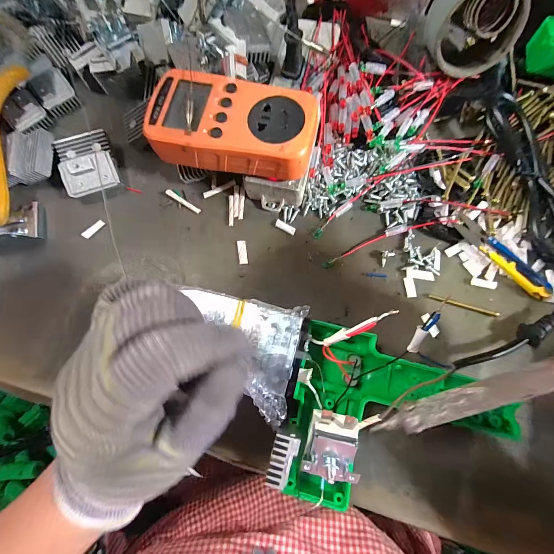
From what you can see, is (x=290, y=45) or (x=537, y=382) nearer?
(x=537, y=382)

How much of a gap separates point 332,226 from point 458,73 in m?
0.183

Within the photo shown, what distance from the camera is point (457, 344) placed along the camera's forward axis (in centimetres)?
23.4

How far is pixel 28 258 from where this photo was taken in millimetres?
248

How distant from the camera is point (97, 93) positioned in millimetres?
294

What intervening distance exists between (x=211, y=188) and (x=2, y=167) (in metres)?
0.183

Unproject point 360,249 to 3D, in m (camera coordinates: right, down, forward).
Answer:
(0.077, -0.025, 0.257)

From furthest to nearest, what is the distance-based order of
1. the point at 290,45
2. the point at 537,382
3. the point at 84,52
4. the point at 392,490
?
the point at 84,52
the point at 290,45
the point at 392,490
the point at 537,382

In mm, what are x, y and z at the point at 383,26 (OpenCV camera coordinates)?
(119, -278, 312)

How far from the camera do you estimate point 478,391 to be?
0.126m

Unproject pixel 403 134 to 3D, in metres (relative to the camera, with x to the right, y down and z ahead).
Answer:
(0.115, -0.129, 0.255)

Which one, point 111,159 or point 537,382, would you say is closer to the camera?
point 537,382

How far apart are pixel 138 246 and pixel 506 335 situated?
0.329 metres

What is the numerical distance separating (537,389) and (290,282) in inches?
6.58

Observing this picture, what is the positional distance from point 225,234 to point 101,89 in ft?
0.688

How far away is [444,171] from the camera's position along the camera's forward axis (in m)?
0.260

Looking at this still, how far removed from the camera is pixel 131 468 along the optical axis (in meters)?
0.124

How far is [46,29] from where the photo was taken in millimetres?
286

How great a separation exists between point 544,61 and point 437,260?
0.221m

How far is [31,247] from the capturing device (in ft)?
0.813

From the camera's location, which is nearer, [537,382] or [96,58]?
[537,382]

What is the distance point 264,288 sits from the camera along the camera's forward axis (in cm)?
24.5

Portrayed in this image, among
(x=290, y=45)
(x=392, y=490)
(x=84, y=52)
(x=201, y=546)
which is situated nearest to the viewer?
(x=201, y=546)
